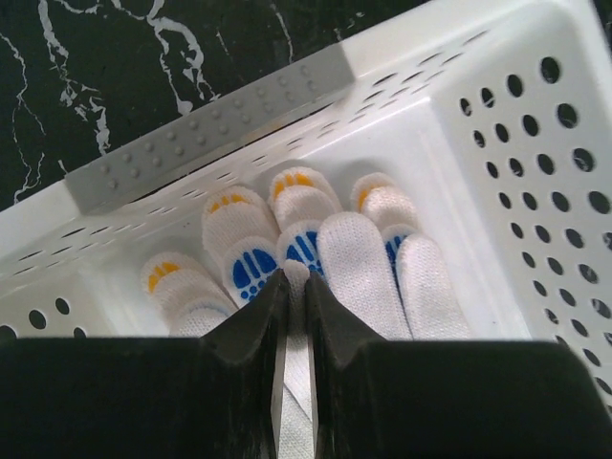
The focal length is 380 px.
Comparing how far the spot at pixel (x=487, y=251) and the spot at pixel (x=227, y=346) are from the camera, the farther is the spot at pixel (x=487, y=251).
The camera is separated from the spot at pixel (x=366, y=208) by 16.2 centimetres.
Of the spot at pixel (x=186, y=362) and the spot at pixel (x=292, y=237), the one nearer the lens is the spot at pixel (x=186, y=362).
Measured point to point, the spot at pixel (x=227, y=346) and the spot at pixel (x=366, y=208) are 10.3 centimetres apart.
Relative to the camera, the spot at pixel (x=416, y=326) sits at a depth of 15.5 centimetres.
